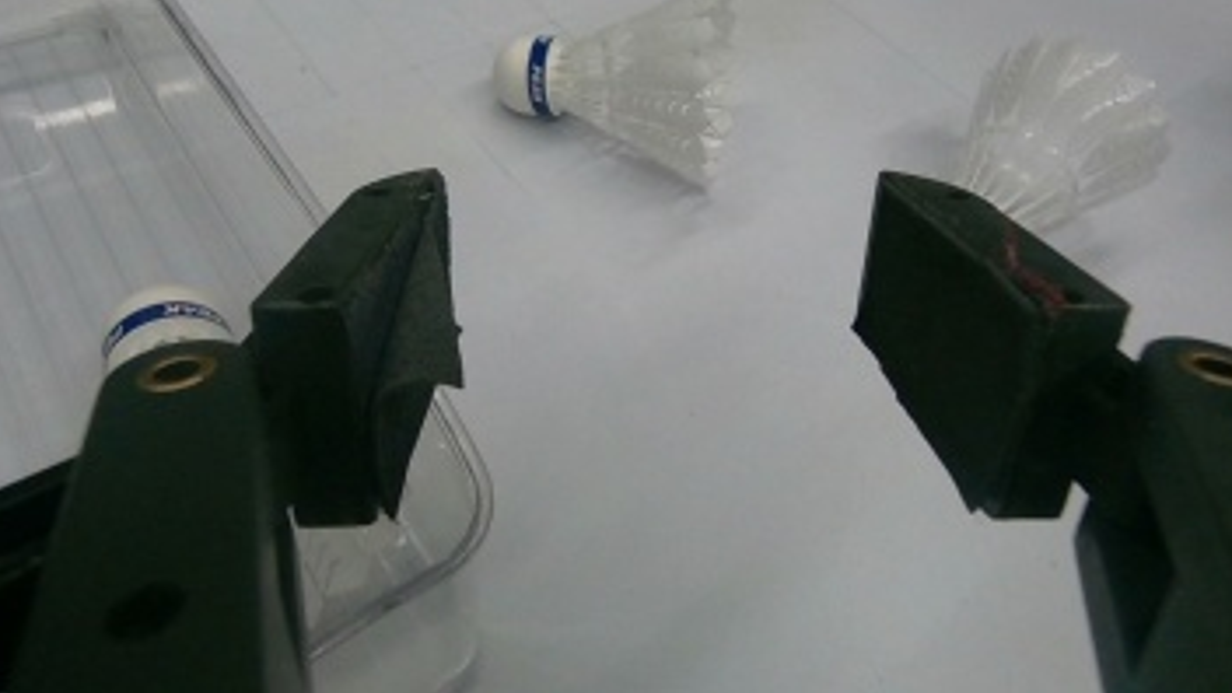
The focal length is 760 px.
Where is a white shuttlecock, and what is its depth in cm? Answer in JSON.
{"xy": [1069, 145], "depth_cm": 22.8}
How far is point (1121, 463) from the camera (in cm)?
7.2
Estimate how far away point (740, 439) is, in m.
0.197
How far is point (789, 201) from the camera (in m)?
0.254
